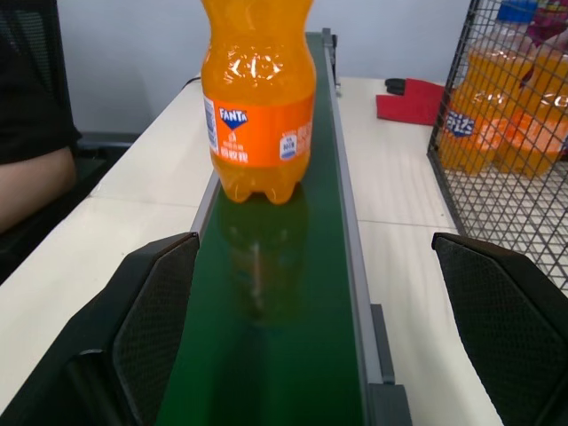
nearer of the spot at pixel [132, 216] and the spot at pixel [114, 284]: spot at pixel [114, 284]
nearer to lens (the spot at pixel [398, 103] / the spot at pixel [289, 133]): spot at pixel [289, 133]
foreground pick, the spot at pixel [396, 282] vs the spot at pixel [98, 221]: spot at pixel [396, 282]
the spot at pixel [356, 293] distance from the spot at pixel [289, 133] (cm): 9
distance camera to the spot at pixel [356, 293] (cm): 16
